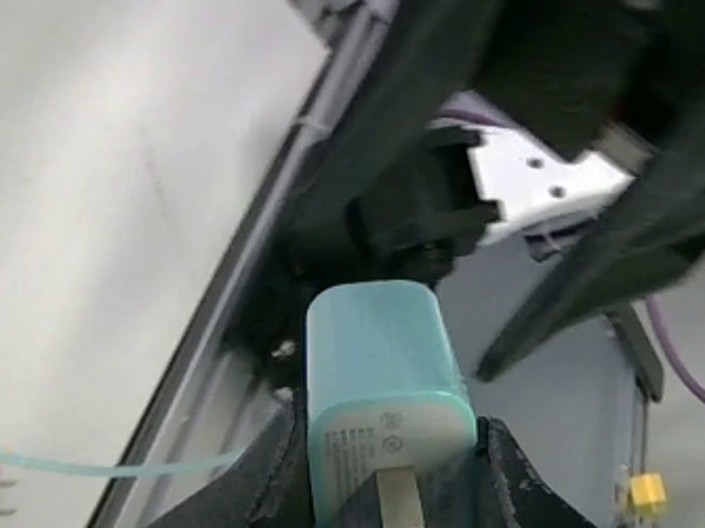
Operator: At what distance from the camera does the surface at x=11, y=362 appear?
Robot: 411 mm.
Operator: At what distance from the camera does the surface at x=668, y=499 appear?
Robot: 1329 mm.
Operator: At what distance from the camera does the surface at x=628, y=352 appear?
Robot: 969 mm.
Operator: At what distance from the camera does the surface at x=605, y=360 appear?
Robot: 921 mm.
